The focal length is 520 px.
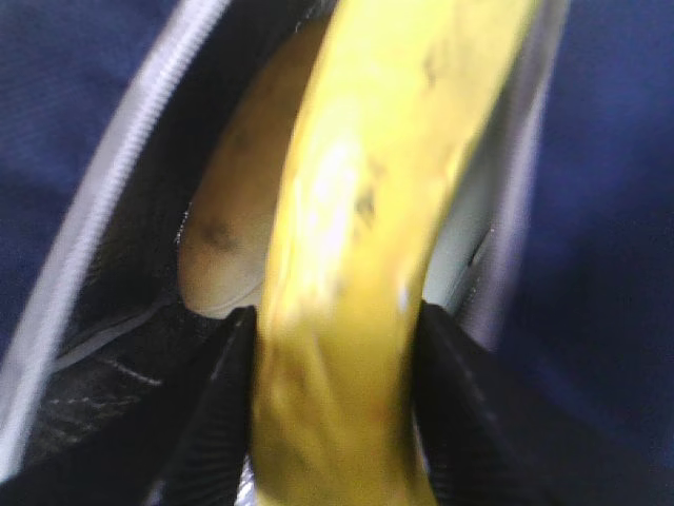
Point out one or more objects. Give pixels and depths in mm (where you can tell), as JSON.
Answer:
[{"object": "yellow banana", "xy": [358, 254], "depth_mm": 93}, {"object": "golden-brown bread", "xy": [237, 233]}]

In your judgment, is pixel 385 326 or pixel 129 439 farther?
pixel 385 326

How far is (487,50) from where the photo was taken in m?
0.096

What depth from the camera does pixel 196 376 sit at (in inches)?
3.43

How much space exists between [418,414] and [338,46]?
78 millimetres

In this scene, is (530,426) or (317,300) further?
(317,300)

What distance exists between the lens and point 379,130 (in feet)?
0.303

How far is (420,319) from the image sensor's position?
0.109 m

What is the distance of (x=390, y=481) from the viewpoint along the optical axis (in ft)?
0.323

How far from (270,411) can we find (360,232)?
0.039 m

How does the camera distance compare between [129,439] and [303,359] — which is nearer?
[129,439]

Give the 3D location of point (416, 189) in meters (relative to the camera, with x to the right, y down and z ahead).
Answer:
(0.014, -0.008, 0.095)

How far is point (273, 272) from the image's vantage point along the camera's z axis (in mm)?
100

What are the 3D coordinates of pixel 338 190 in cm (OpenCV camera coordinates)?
(0.0, -0.8, 9.3)

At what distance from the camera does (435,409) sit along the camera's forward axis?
0.327 feet

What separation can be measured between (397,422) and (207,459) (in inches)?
1.48

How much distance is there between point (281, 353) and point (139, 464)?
1.44 inches

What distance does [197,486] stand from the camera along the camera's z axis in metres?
0.072
